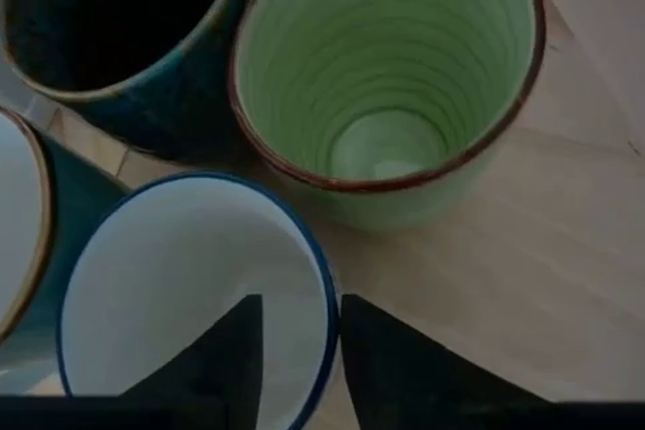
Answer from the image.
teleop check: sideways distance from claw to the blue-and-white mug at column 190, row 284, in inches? Left: 1.5 inches.
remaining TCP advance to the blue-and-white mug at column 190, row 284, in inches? Approx. 1.5 inches.
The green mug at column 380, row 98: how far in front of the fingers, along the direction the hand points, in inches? Approx. 4.6 inches.
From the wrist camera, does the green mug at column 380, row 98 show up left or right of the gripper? Right.
